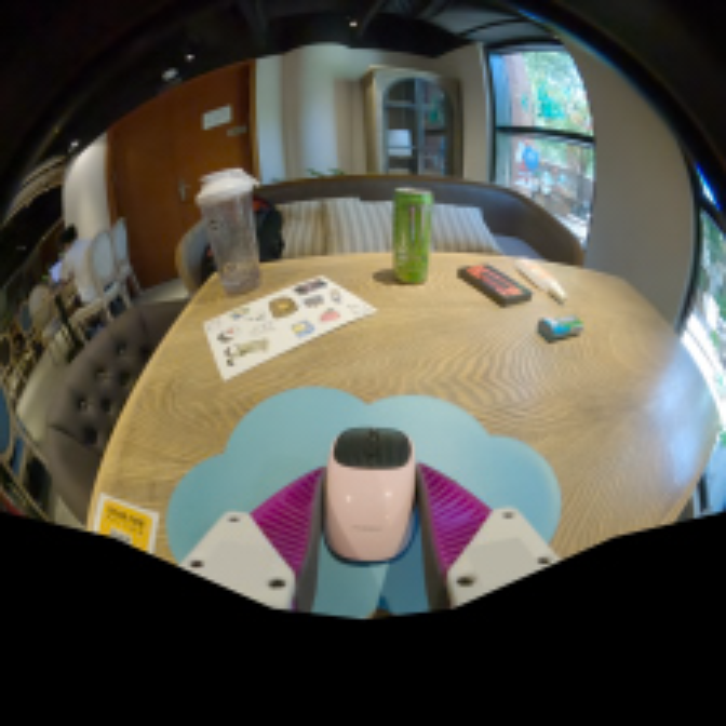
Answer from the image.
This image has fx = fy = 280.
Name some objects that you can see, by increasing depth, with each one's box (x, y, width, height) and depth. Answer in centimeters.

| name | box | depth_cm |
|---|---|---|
| blue cloud-shaped mat | [165, 389, 396, 230] | 23.2 |
| small blue battery | [538, 318, 45, 22] | 31.3 |
| clear plastic cup | [198, 169, 61, 126] | 32.8 |
| white sticker sheet | [204, 275, 172, 104] | 35.6 |
| green drink can | [392, 188, 42, 97] | 35.7 |
| black and red box | [457, 266, 75, 39] | 42.3 |
| striped cushion | [324, 198, 68, 58] | 109.4 |
| striped cushion | [431, 204, 71, 49] | 111.1 |
| striped cushion | [275, 201, 52, 58] | 118.5 |

